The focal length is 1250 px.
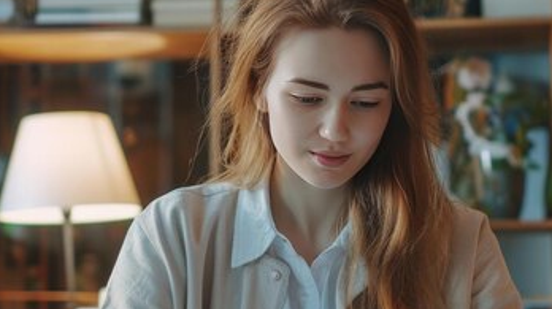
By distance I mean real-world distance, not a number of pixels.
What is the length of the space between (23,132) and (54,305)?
2.14ft

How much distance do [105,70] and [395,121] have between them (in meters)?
1.98

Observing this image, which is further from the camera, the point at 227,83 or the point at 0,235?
the point at 0,235

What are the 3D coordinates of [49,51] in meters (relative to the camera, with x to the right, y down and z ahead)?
(-0.61, -0.28, 3.42)

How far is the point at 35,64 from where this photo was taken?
141 inches

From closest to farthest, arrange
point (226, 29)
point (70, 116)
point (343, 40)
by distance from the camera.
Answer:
1. point (343, 40)
2. point (226, 29)
3. point (70, 116)

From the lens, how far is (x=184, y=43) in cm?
332

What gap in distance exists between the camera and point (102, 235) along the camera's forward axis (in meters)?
3.50

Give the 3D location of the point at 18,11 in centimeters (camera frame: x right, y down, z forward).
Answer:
(-67, -37, 331)

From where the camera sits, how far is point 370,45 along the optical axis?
1589 millimetres

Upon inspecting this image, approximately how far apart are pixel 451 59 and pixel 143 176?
915 mm

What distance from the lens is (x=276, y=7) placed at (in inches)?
64.0

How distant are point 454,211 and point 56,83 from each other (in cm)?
210

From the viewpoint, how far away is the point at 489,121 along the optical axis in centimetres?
314

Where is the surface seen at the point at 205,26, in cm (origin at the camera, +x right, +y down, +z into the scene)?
(-18, -32, 319)

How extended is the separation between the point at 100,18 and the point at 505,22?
3.36 feet

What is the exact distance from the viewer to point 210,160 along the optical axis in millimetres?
3266

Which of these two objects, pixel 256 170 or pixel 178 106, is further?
pixel 178 106

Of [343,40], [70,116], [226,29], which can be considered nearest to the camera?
[343,40]

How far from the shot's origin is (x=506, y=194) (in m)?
3.13

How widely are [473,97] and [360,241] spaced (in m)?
1.58

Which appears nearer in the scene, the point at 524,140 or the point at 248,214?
the point at 248,214

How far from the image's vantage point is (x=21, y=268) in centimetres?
352
